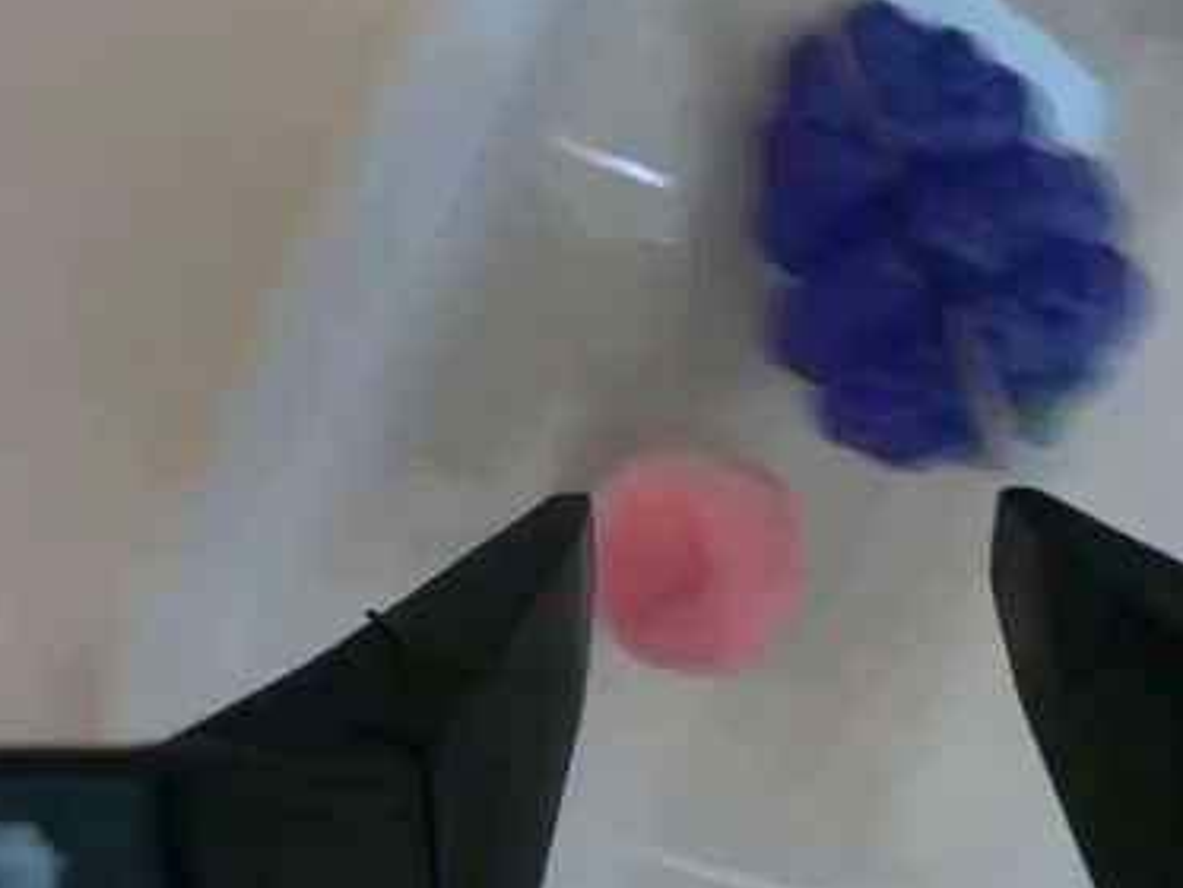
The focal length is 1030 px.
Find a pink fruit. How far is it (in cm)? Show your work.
Location: (696, 562)
Opposite edges: (699, 455), (699, 673)
Size in the image = 673 - 455 = 218 px
True size ~ 3.5 cm
Distance = focal length * true size / size in the image = 1030 * 3.5 / 218 = 16.5 cm
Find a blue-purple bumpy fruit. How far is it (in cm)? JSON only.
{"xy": [949, 233], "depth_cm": 12.6}
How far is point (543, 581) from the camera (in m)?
0.08
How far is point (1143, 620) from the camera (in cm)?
7.5
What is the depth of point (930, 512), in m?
0.18
